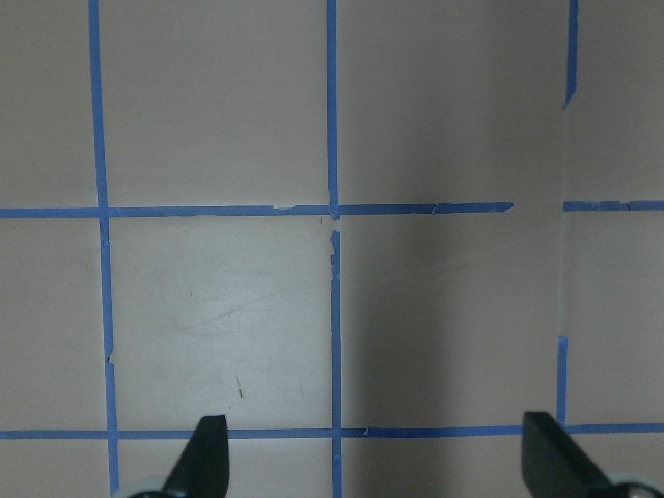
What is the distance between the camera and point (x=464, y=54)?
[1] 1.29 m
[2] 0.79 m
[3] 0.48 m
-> [3] 0.48 m
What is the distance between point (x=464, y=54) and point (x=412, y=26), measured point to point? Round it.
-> 0.06 m
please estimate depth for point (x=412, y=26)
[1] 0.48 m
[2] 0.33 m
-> [1] 0.48 m
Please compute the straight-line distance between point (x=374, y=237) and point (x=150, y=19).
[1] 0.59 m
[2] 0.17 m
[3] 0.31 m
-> [3] 0.31 m
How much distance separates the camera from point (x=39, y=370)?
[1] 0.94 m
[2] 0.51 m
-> [2] 0.51 m
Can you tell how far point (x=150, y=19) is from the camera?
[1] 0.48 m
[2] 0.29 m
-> [1] 0.48 m
